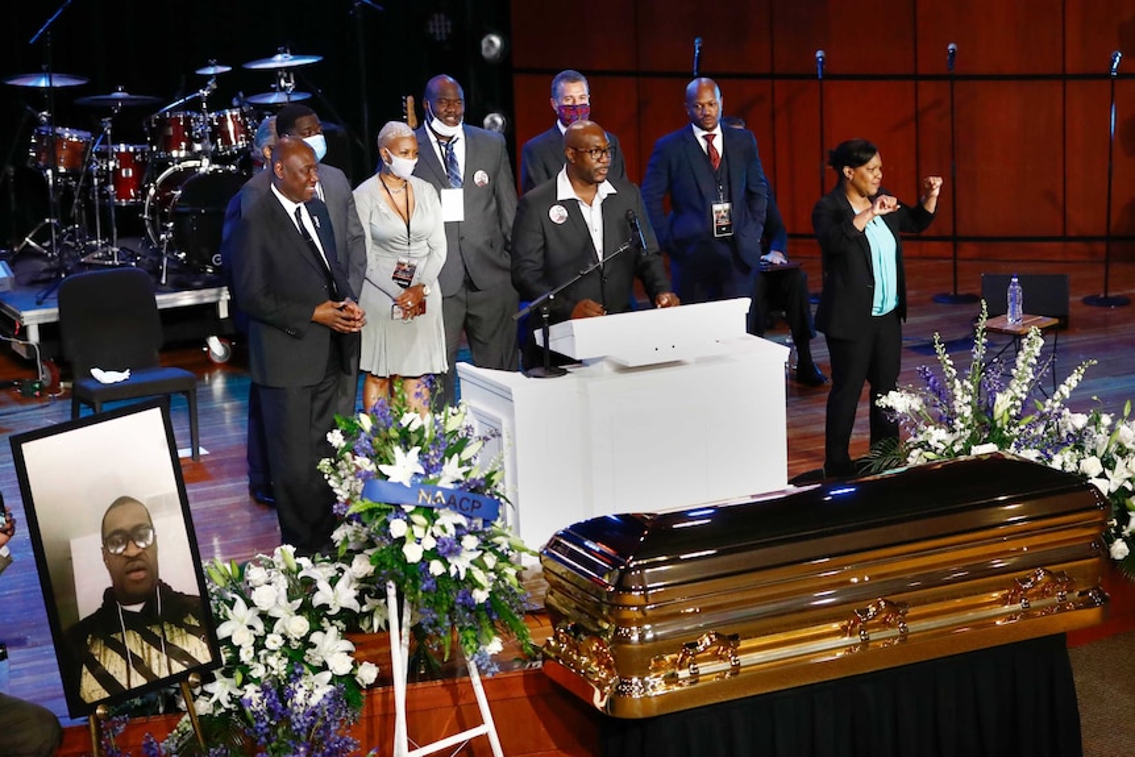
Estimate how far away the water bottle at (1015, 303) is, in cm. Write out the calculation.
Edges: (1014, 275), (1014, 325)
Real span ≈ 23.9 cm
Span in pixels = 325 - 275 = 50 px
Focal length ≈ 3130 px
Depth = focal length · real span / span in pixels = 3130 · 23.9 / 50 = 1496.1 cm
